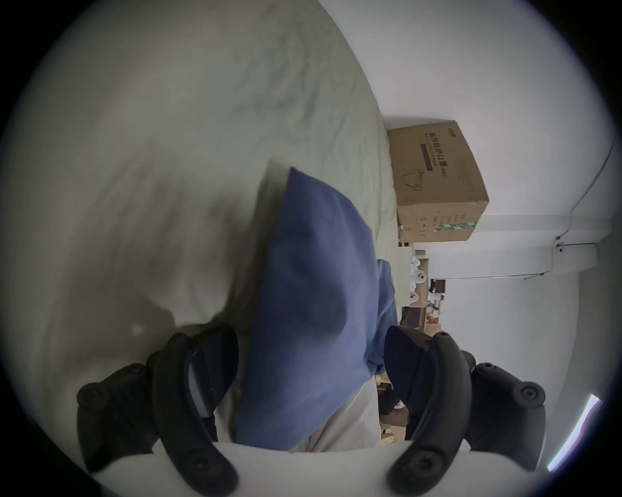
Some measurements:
Range to the spot at (x=419, y=106)? Reply in plain English. Answer: It's about 29.4 in away.
From the spot at (x=451, y=322), how far is the spot at (x=363, y=193)? Reply in plain English. Answer: They're about 120.0 in apart.
How far is the spot at (x=363, y=193) from me, looking through this camera? Reply in plain English. Answer: That's 10.9 in.
